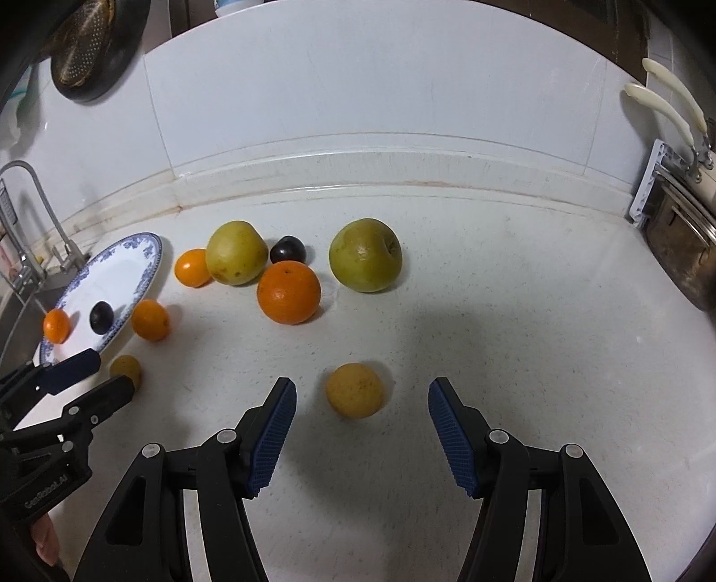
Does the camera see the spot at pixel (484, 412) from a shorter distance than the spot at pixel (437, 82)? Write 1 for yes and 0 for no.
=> 1
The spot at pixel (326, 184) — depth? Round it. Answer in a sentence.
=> From where the picture was taken, the spot at pixel (326, 184) is about 30cm away.
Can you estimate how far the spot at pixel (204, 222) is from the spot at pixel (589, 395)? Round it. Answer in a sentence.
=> distance from the spot at pixel (589, 395) to the spot at pixel (204, 222) is roughly 40cm
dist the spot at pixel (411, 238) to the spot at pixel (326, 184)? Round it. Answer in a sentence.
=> A straight line from the spot at pixel (411, 238) to the spot at pixel (326, 184) would be 14cm long.
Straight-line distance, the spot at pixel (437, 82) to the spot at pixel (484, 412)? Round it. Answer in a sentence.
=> Measured in 3D, the distance from the spot at pixel (437, 82) to the spot at pixel (484, 412) is 31cm.
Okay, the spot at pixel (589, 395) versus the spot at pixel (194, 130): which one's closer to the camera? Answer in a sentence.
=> Depth-wise, of the spot at pixel (589, 395) and the spot at pixel (194, 130), the nearer is the spot at pixel (589, 395).
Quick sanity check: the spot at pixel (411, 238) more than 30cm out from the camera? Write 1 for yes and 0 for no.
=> 0
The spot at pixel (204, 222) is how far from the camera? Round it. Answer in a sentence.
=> The depth of the spot at pixel (204, 222) is 28cm.
